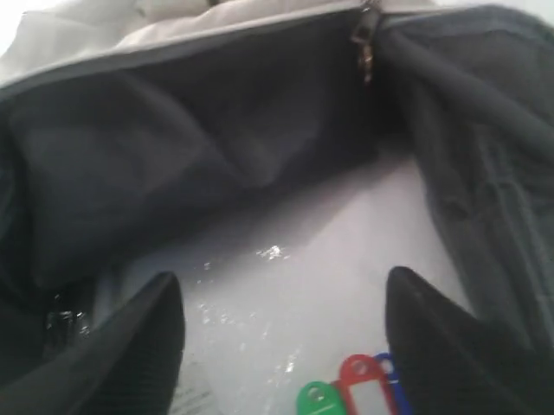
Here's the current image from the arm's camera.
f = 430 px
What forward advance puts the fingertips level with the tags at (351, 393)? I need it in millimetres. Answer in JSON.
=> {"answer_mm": 60}
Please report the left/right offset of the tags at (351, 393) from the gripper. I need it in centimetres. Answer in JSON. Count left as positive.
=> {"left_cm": -4}
